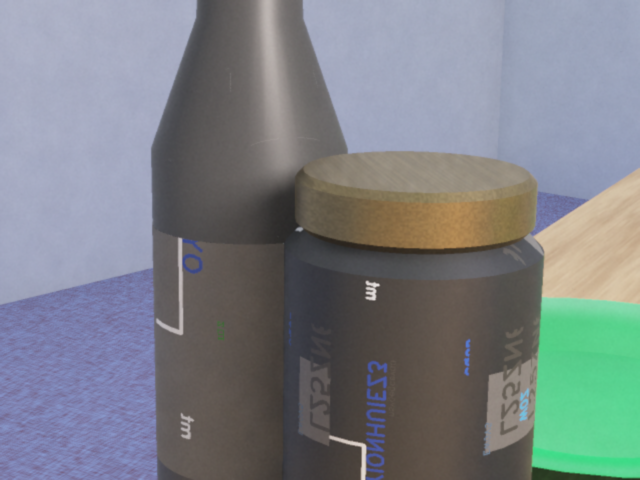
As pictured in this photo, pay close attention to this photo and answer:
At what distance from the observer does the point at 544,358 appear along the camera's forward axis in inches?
23.45

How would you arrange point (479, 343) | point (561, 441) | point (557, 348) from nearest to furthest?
1. point (479, 343)
2. point (561, 441)
3. point (557, 348)

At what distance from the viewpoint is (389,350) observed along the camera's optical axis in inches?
11.60

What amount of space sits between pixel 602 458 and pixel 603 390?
0.085m

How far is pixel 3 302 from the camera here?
3.057m

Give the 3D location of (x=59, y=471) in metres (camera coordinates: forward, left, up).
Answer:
(2.108, 0.447, -0.397)

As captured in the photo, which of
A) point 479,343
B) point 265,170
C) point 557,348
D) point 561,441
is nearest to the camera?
point 479,343

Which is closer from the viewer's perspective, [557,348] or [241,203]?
[241,203]

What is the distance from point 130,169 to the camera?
3291 mm

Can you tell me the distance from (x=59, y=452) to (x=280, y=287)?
6.296 feet

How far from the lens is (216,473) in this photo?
1.213 feet

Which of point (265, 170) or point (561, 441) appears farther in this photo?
point (561, 441)

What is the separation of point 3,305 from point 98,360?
500 millimetres

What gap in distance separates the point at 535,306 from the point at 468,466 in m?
0.043

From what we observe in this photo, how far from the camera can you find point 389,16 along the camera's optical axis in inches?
157.47

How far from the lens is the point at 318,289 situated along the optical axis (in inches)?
11.87

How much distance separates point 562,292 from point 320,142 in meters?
0.398

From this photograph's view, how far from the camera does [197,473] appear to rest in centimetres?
37.2

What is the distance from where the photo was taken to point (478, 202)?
0.954 feet

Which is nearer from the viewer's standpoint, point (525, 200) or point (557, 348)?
point (525, 200)

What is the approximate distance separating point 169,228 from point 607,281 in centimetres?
44.5

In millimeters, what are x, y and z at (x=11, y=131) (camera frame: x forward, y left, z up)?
(2990, 751, 264)

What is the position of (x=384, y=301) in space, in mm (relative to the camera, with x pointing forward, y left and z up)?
(292, -15, -15)
